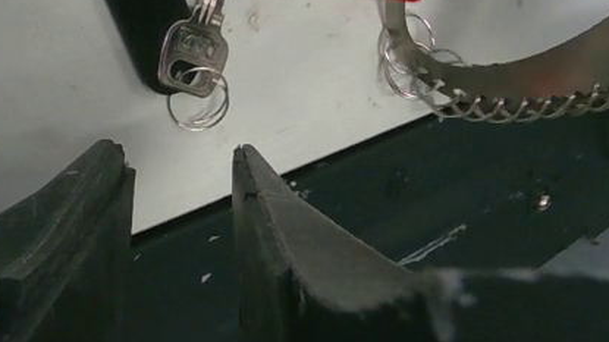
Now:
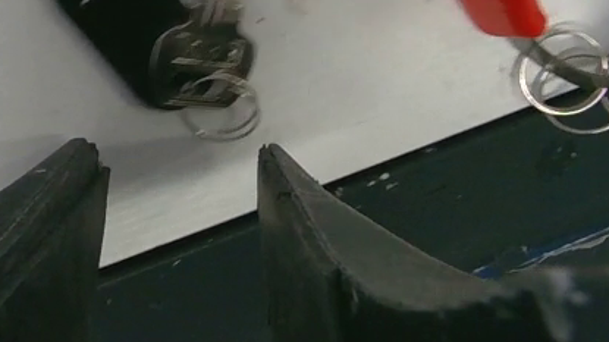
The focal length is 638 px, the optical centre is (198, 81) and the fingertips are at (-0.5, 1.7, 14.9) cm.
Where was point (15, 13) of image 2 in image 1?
out of view
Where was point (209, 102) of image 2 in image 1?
[193, 90]
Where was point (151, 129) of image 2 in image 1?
[142, 111]
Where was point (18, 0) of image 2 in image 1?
out of view
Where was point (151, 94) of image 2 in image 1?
[155, 76]
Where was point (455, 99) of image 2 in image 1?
[341, 118]
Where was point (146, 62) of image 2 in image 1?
[159, 46]
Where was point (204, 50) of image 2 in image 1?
[196, 44]
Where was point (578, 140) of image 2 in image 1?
[409, 166]
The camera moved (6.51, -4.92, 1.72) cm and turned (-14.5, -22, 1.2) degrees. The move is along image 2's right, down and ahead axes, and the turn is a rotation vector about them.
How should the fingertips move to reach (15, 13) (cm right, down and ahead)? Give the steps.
Match in image 1: out of view, so can't triangulate
Depth by eye ≈ 13.5 cm
Right of the camera = (x - centre x) · depth / focal length = (15 - 198) · 13.5 / 638 = -3.9 cm
Down from the camera = (y - centre y) · depth / focal length = (13 - 81) · 13.5 / 638 = -1.4 cm
Offset = (right, down, depth) - fingertips = (-3.9, -1.4, 13.5) - (-0.5, 1.7, 14.9) = (-3.4, -3.1, -1.4) cm
Would the fingertips close on that exact spot? no
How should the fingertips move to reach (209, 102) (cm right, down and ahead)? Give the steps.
Match in image 1: (193, 90)
Lens distortion: small
With the camera's turn undone = (193, 90) rotated by (14.5, 22, -1.2) degrees = (454, -85)
Parallax in x = 454 - 209 = 245 px
Pixels from centre = 454 - 198 = 256 px
Depth = (focal length · move right - pixels from centre · move ahead) / parallax = (638 · 6.51 - 256 · 1.72) / 245 = (4153.38 - 440.32) / 245 = 3713.06 / 245 = 15.2 cm
Right of the camera = (x - centre x) · depth / focal length = (209 - 198) · 15.2 / 638 = 0.3 cm
Down from the camera = (y - centre y) · depth / focal length = (102 - 81) · 15.2 / 638 = 0.5 cm
Offset = (right, down, depth) - fingertips = (0.3, 0.5, 15.2) - (-0.5, 1.7, 14.9) = (0.8, -1.2, 0.3) cm
Would the fingertips close on that exact spot? maybe
